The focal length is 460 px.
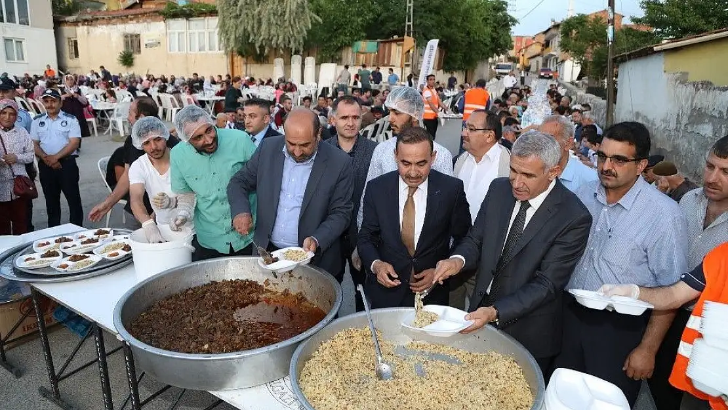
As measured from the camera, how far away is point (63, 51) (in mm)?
28656

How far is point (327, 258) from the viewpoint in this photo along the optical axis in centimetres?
279

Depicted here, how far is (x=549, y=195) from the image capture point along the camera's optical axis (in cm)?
195

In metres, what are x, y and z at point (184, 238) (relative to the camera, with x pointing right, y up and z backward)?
(-0.92, -0.17, -2.38)

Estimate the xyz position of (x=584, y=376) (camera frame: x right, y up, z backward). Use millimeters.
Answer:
(690, -537, -1445)

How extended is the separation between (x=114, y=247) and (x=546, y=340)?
2543 mm

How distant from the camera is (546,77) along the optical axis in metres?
37.4

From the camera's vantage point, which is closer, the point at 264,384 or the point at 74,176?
the point at 264,384

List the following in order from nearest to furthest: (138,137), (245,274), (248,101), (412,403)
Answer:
(412,403), (245,274), (138,137), (248,101)

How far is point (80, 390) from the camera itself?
291 centimetres

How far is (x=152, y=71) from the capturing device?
27547mm

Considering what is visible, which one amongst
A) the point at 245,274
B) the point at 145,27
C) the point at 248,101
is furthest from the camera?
the point at 145,27

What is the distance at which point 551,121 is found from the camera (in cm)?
315

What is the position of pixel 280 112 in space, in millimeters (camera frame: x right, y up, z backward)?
(-1547, 1711, -8555)

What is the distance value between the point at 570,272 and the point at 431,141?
0.91 metres

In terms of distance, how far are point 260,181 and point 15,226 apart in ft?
11.1

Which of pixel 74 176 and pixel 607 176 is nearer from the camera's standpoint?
pixel 607 176

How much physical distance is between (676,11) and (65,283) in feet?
52.8

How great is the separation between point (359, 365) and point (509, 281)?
75 cm

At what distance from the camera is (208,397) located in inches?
111

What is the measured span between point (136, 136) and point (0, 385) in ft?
5.95

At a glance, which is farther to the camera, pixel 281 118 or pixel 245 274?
pixel 281 118

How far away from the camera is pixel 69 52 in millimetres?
28547
